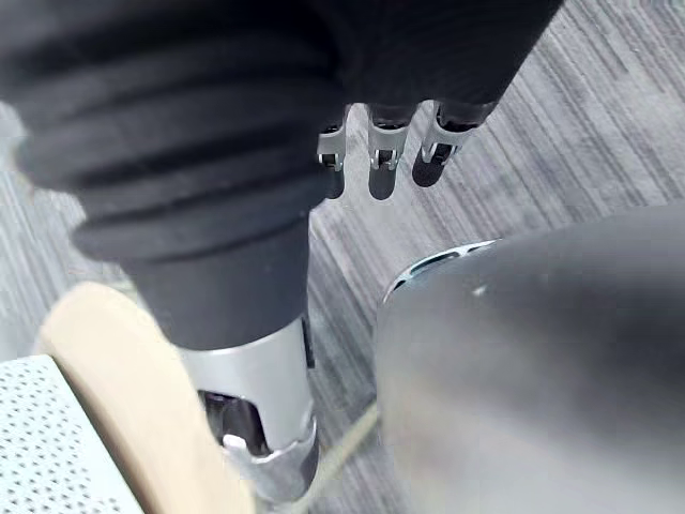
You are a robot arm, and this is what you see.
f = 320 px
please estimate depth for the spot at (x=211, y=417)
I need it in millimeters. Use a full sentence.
The spot at (x=211, y=417) sits 72 mm from the camera.
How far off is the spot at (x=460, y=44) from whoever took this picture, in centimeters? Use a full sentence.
From the viewpoint of this photo, the spot at (x=460, y=44) is 6.5 cm away.
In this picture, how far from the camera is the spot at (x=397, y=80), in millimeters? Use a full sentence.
The distance between the lens and the spot at (x=397, y=80) is 73 mm.
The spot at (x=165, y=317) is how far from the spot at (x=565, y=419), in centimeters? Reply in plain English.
Straight-line distance, the spot at (x=565, y=419) to the spot at (x=165, y=317): 11.0 cm.
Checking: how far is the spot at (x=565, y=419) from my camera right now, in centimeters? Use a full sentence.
Seen from the camera, the spot at (x=565, y=419) lies at a depth of 9.3 cm.
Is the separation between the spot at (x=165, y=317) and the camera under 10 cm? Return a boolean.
true
